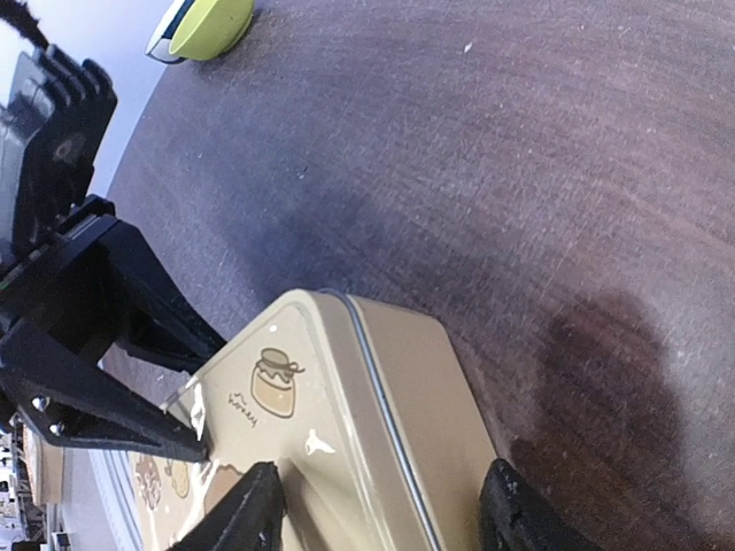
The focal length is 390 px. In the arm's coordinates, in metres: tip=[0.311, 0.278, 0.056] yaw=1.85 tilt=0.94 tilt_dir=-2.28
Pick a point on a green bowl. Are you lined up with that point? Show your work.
Green bowl: pixel (213, 25)
Going straight down, the gripper lands at: (379, 481)
Error right in the image ≈ -0.181 m
Error up in the image ≈ 0.344 m
Image right, in the arm's axes = (cos(yaw), sin(yaw)) = (cos(1.85), sin(1.85)) = (-0.276, 0.961)
Image up, in the arm's axes = (-sin(yaw), cos(yaw)) = (-0.961, -0.276)
Move = error right × image right + error up × image up = -0.181 × (-0.276, 0.961) + 0.344 × (-0.961, -0.276) = (-0.281, -0.269) m
New position = tip + move = (0.311, 0.278) + (-0.281, -0.269) = (0.030, 0.009) m
Length of the move = √((-0.281)² + (-0.269)²) = 0.389 m
Lined up (within 0.02 m)? 0.389 ≥ 0.02, so no
